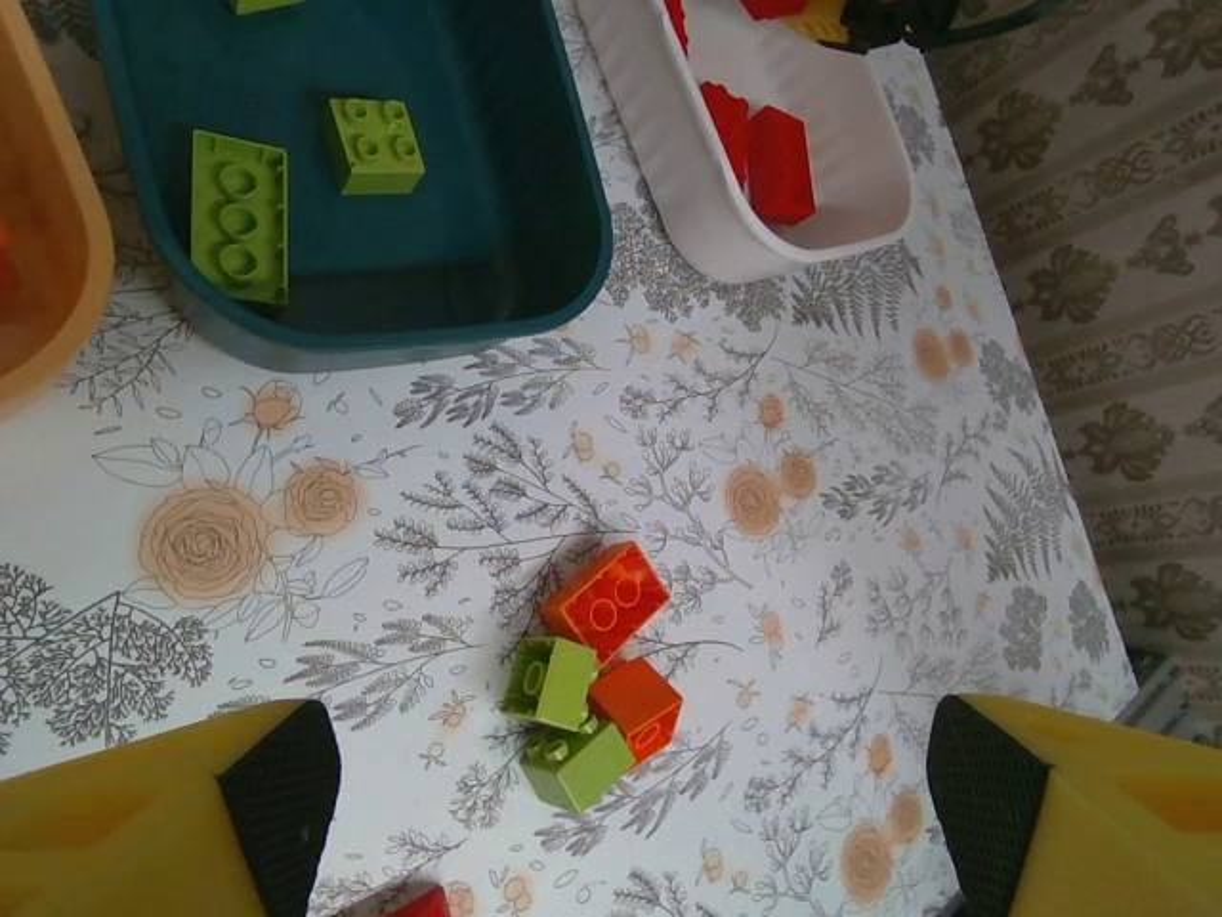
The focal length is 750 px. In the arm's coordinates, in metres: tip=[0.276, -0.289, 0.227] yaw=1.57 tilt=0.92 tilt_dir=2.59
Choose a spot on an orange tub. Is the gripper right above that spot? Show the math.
Orange tub: pixel (58, 266)
Spot straight below the gripper: (294, 702)
Offset right in the image ≈ -0.090 m
Offset up in the image ≈ 0.134 m
Image right, in the arm's axes = (cos(yaw), sin(yaw)) = (cos(1.57), sin(1.57)) = (0.001, 1.000)
Image up, in the arm's axes = (-sin(yaw), cos(yaw)) = (-1.000, 0.001)
Move = offset right * image right + offset up * image up = -0.090 * (0.001, 1.000) + 0.134 * (-1.000, 0.001) = (-0.134, -0.090) m
Goal = tip + move = (0.276, -0.289) + (-0.134, -0.090) = (0.142, -0.379) m
Distance to move = sqrt((-0.134)^2 + (-0.090)^2) = 0.161 m
Lined up (within 0.02 m)? 0.161 >= 0.02, so no
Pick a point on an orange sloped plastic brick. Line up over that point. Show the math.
Orange sloped plastic brick: pixel (617, 593)
Spot straight below the gripper: (294, 702)
Offset right in the image ≈ 0.122 m
Offset up in the image ≈ 0.043 m
Image right, in the arm's axes = (cos(yaw), sin(yaw)) = (cos(1.57), sin(1.57)) = (0.001, 1.000)
Image up, in the arm's axes = (-sin(yaw), cos(yaw)) = (-1.000, 0.001)
Move = offset right * image right + offset up * image up = 0.122 * (0.001, 1.000) + 0.043 * (-1.000, 0.001) = (-0.043, 0.122) m
Goal = tip + move = (0.276, -0.289) + (-0.043, 0.122) = (0.233, -0.167) m
Distance to move = sqrt((-0.043)^2 + 0.122^2) = 0.129 m
Already lined up (within 0.02 m)? 0.129 >= 0.02, so no
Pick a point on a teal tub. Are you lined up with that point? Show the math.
Teal tub: pixel (493, 253)
Spot straight below the gripper: (294, 702)
Offset right in the image ≈ 0.062 m
Offset up in the image ≈ 0.194 m
Image right, in the arm's axes = (cos(yaw), sin(yaw)) = (cos(1.57), sin(1.57)) = (0.001, 1.000)
Image up, in the arm's axes = (-sin(yaw), cos(yaw)) = (-1.000, 0.001)
Move = offset right * image right + offset up * image up = 0.062 * (0.001, 1.000) + 0.194 * (-1.000, 0.001) = (-0.194, 0.062) m
Goal = tip + move = (0.276, -0.289) + (-0.194, 0.062) = (0.082, -0.227) m
Distance to move = sqrt((-0.194)^2 + 0.062^2) = 0.204 m
Lined up (within 0.02 m)? 0.204 >= 0.02, so no
